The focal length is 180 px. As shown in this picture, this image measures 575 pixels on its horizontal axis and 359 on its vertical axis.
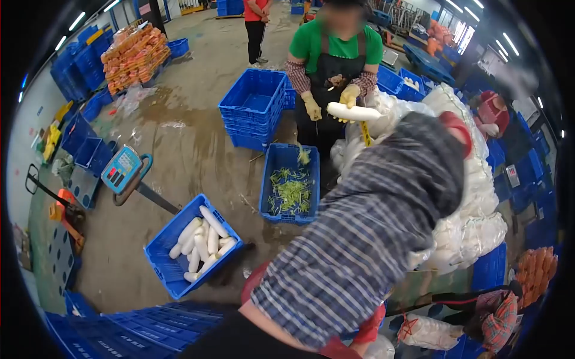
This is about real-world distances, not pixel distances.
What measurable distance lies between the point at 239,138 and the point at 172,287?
135.7 centimetres

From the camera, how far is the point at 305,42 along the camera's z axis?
665 mm

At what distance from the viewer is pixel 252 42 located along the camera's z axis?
2077 millimetres

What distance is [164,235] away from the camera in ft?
3.20

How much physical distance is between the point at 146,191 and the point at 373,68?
147.1cm

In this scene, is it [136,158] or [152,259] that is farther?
[152,259]

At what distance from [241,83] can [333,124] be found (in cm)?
97.7

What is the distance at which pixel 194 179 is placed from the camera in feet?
5.36

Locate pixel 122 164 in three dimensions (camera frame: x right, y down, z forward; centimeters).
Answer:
(-84.1, -9.1, 64.1)

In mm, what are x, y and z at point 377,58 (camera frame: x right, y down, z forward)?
(449, -624, 689)

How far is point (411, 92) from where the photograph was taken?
209.0 centimetres

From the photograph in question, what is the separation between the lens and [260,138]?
1.56 metres

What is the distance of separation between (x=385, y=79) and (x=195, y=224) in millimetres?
2036

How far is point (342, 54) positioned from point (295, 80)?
0.973 feet

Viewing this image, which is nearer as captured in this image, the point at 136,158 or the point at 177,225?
the point at 136,158

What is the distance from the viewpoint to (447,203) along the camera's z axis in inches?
4.79

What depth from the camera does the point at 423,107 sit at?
680 mm

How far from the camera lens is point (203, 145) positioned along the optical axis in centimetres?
180.2

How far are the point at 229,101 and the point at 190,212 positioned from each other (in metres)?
0.97

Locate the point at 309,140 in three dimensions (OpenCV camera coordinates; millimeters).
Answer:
(161, -325, 1413)
